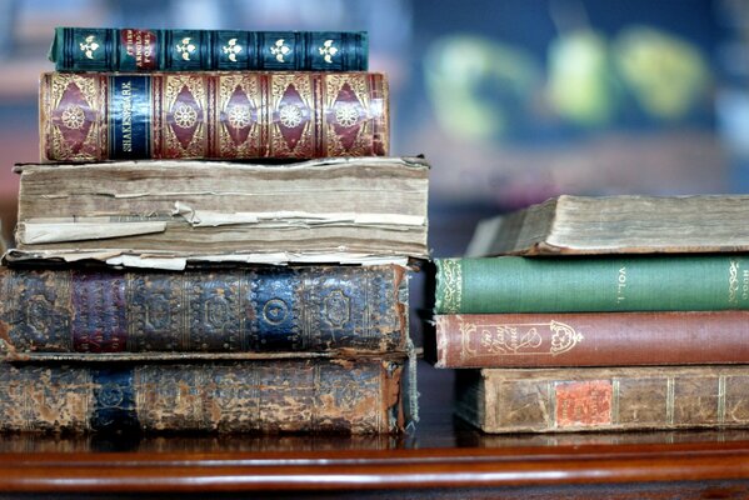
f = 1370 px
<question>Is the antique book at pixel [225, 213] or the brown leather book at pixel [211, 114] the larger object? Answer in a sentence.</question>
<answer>Physically, out of the antique book at pixel [225, 213] and the brown leather book at pixel [211, 114], the larger is the antique book.</answer>
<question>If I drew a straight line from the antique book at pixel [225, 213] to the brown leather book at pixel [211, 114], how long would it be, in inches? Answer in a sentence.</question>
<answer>The direct distance between the antique book at pixel [225, 213] and the brown leather book at pixel [211, 114] works out to 2.1 in.</answer>
